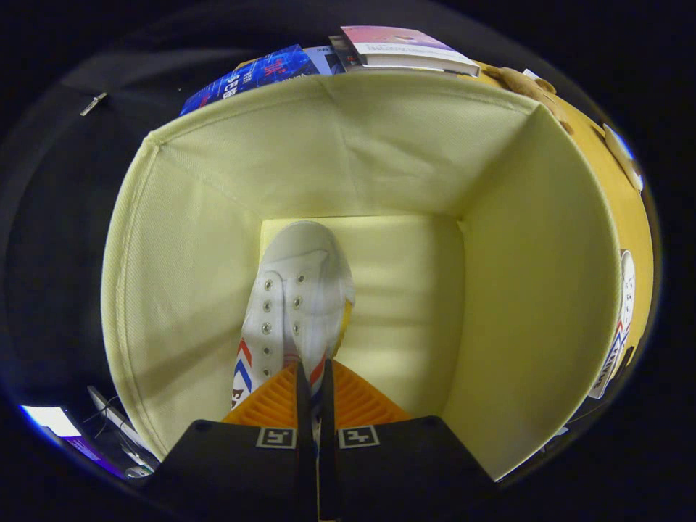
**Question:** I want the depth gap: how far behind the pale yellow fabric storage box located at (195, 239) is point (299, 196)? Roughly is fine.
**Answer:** about 0.05 m

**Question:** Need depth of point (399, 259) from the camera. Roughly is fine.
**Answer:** about 0.21 m

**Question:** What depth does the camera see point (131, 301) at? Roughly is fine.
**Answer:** about 0.08 m

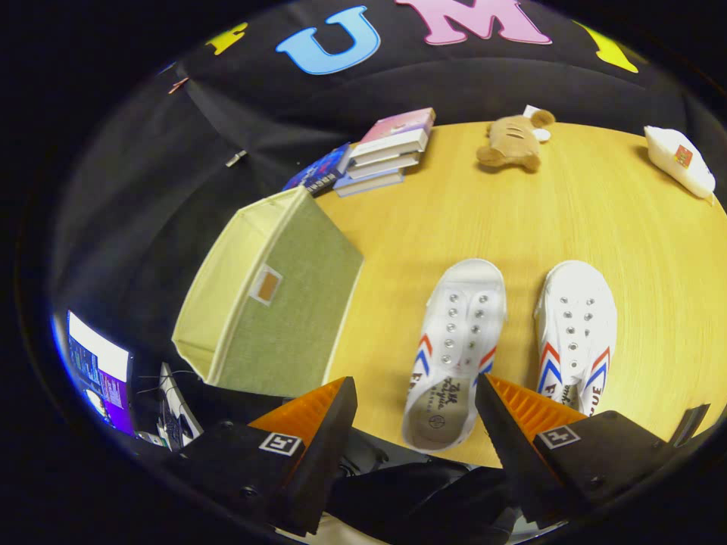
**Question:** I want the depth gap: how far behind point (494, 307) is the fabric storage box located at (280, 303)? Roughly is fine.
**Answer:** about 0.09 m

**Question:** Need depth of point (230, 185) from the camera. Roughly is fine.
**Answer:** about 0.97 m

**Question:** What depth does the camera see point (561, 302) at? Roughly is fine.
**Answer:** about 0.18 m

